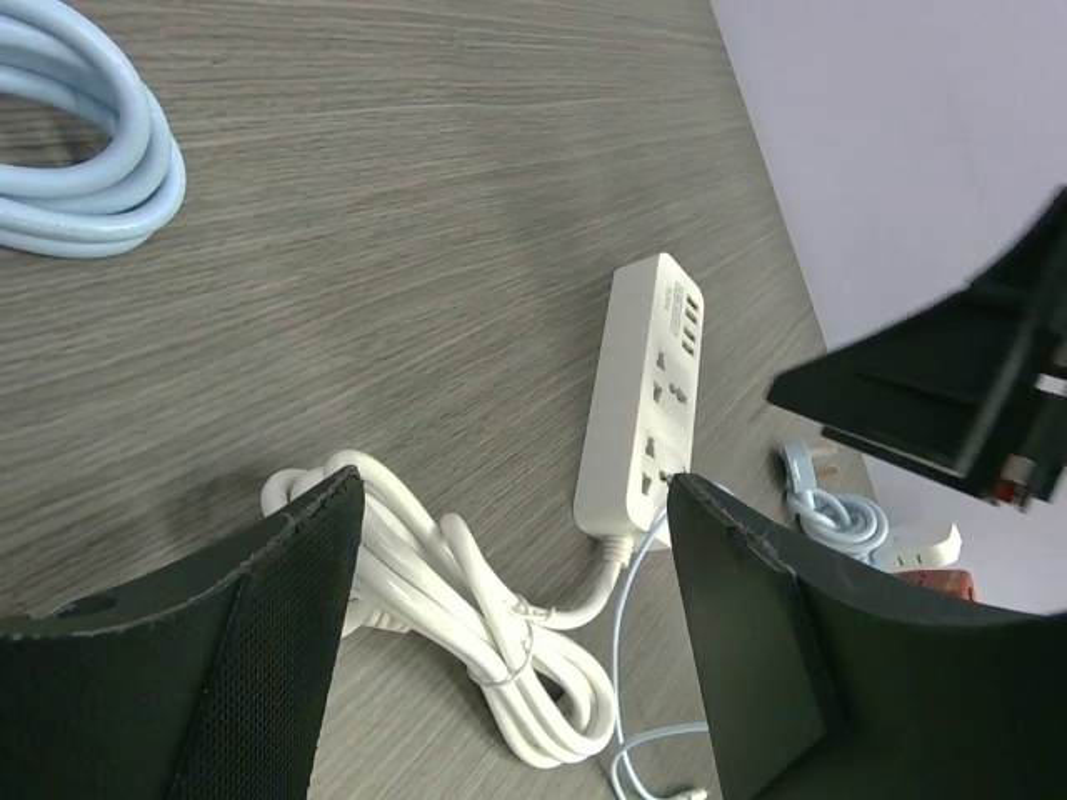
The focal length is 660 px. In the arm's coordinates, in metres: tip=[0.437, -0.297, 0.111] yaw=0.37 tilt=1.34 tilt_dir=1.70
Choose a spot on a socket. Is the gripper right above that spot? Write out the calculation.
Socket: at (642, 409)
Spot straight below the gripper: (377, 517)
Error right in the picture ≈ 0.144 m
Error up in the picture ≈ 0.072 m
Picture right, in the arm's axes = (cos(yaw), sin(yaw)) = (cos(0.37), sin(0.37)) = (0.932, 0.362)
Picture up, in the arm's axes = (-sin(yaw), cos(yaw)) = (-0.362, 0.932)
Move = error right * picture right + error up * picture up = 0.144 * (0.932, 0.362) + 0.072 * (-0.362, 0.932) = (0.108, 0.119) m
New position = tip + move = (0.437, -0.297) + (0.108, 0.119) = (0.545, -0.178) m
Distance to move = sqrt(0.108^2 + 0.119^2) = 0.161 m
Lined up (within 0.02 m)? 0.161 >= 0.02, so no
